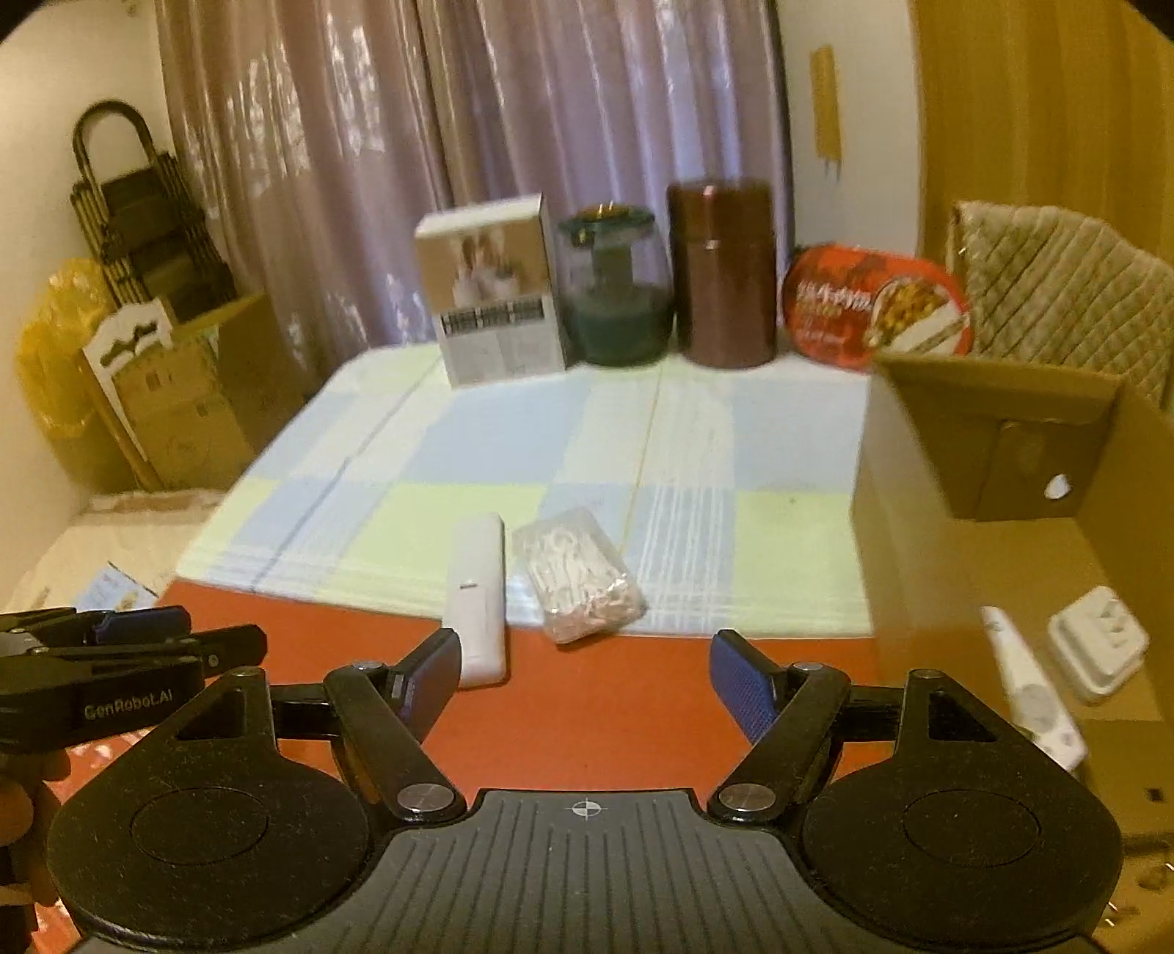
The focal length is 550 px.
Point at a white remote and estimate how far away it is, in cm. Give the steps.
Position in the image: (475, 604)
Edges: (446, 601), (504, 600)
Span in the image = sqrt((504 - 446)^2 + (601 - 600)^2) = 58 px
Real span ≈ 3.7 cm
Distance = focal length * real span / span in the image = 550 * 3.7 / 58 = 35.1 cm
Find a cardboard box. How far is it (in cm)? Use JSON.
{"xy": [486, 260], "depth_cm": 50.1}
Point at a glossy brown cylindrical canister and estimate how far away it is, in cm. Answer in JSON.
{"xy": [719, 220], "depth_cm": 45.8}
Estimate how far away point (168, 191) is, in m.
1.230
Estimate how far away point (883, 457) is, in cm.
26.5
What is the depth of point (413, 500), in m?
0.448
